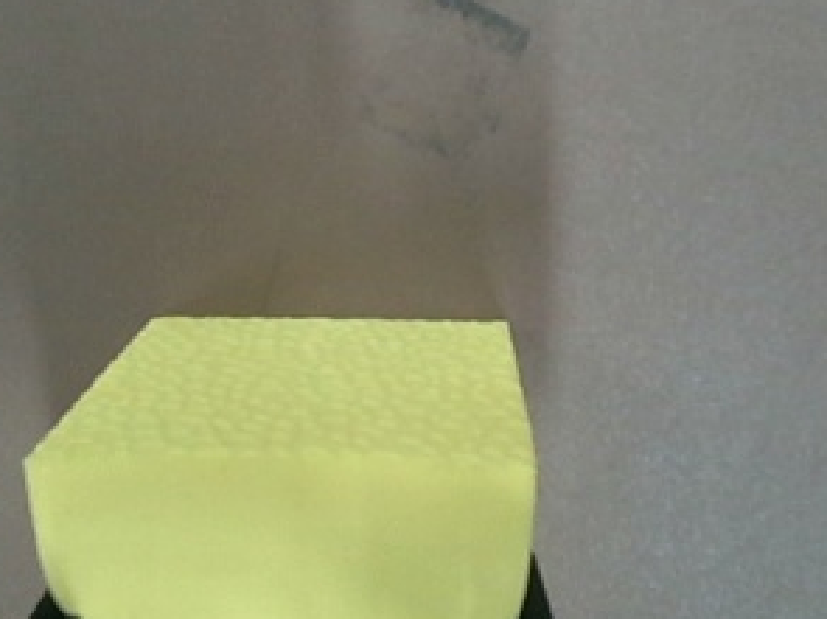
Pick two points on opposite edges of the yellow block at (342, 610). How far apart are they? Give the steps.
Actual size ≈ 5.4 cm
Edge pixels: (74, 610), (517, 610)
Size in pixels = 517 - 74 = 443 px
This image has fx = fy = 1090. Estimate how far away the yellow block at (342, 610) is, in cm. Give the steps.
Depth = focal length · actual size / size in pixels = 1090 · 5.4 / 443 = 13.3 cm
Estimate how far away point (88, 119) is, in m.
0.178
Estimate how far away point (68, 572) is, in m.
0.133
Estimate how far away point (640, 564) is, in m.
0.188
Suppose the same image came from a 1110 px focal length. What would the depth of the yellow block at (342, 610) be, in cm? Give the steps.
Depth = focal length · actual size / size in pixels = 1110 · 5.4 / 443 = 13.5 cm
